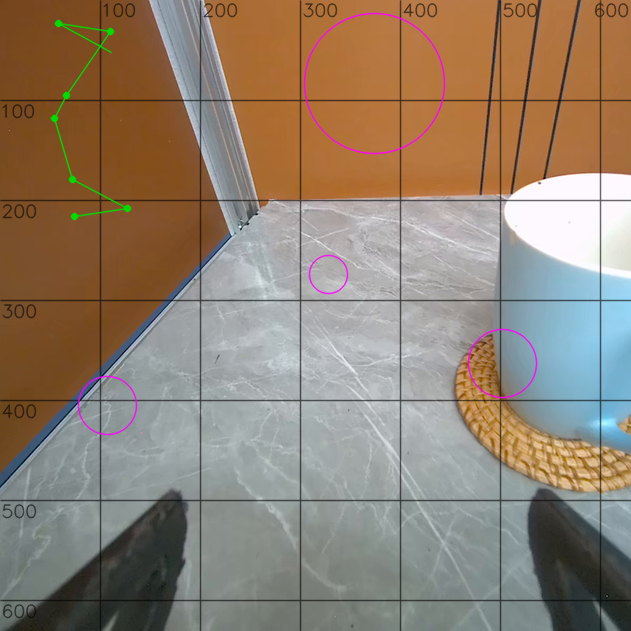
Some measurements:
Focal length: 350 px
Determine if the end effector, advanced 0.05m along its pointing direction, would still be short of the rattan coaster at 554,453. yes
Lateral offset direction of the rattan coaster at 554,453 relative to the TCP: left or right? right
